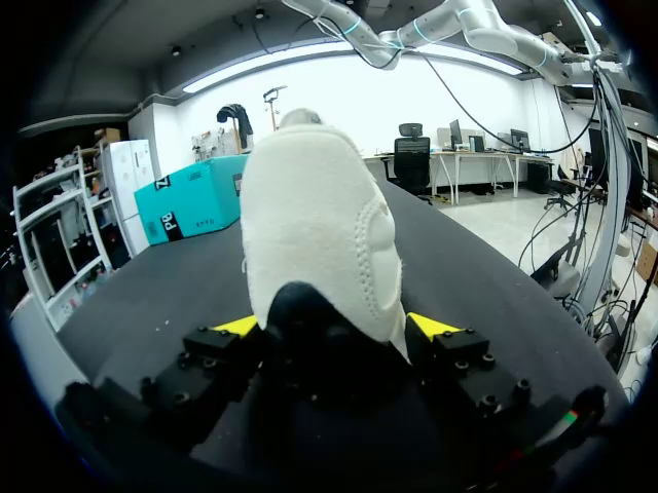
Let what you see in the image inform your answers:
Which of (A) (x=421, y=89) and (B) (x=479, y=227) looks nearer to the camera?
(B) (x=479, y=227)

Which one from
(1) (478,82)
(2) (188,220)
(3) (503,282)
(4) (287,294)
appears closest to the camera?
(4) (287,294)

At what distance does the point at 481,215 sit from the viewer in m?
2.252

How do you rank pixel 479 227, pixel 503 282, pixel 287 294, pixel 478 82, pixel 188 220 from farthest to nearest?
1. pixel 478 82
2. pixel 479 227
3. pixel 188 220
4. pixel 503 282
5. pixel 287 294

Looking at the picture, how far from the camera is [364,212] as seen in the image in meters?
0.066

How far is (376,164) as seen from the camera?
3.077 metres

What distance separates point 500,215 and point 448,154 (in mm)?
1118

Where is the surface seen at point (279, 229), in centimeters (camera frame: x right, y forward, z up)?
(-1.6, 6.4, 0.4)

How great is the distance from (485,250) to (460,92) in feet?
13.423

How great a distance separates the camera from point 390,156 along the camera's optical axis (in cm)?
255.7

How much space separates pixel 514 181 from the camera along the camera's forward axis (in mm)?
2706

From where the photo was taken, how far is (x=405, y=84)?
8.646ft

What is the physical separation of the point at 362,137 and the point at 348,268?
3.364m

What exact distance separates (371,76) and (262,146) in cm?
363.2

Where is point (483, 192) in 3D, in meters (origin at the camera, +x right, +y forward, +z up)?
(2.665, 3.109, 0.878)

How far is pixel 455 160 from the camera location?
2.728m

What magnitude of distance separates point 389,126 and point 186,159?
359.1cm

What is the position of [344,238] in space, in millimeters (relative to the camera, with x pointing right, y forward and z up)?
(3, 64, 1)

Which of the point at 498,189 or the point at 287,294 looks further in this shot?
the point at 498,189

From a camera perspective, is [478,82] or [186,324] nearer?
[186,324]

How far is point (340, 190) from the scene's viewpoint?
0.063 metres

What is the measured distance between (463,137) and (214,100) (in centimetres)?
427.6

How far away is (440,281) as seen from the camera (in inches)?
6.51
